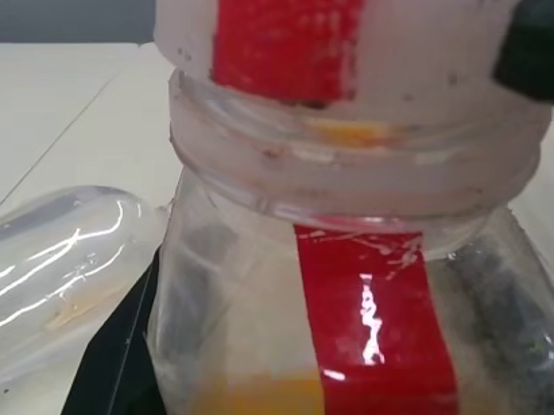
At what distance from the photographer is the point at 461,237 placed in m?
0.061

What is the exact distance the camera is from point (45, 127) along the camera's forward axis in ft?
1.427

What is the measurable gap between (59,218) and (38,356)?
0.193 feet

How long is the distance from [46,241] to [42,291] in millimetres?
21

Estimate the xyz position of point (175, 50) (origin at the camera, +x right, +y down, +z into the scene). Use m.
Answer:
(-0.012, -0.018, 0.060)

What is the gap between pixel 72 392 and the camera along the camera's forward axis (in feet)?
0.201

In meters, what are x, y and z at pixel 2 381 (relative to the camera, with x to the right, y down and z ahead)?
(-0.113, 0.072, 0.217)

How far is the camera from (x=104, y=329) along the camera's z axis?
6.8 cm

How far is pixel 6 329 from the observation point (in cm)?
21.3

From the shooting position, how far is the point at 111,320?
68 millimetres

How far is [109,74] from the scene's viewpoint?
0.527 meters

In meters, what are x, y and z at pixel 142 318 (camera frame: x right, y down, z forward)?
(-0.017, 0.014, 0.067)

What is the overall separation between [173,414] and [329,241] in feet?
0.087

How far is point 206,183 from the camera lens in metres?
0.062

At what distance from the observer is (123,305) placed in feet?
0.229
